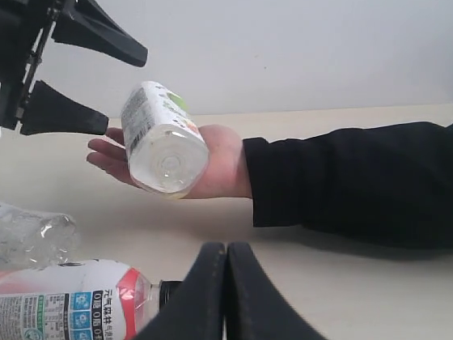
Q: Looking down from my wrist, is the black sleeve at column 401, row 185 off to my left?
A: Nope.
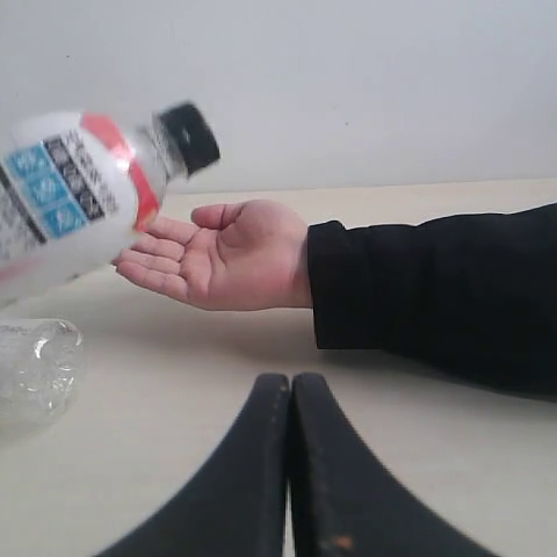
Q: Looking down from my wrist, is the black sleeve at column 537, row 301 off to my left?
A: Nope.
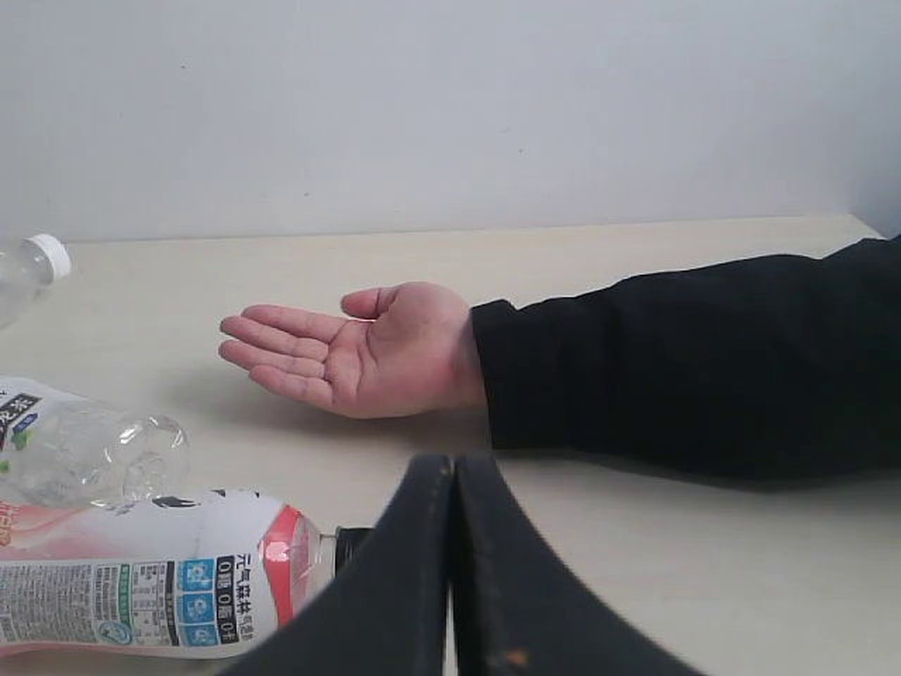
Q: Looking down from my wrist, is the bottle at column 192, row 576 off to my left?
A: Yep.
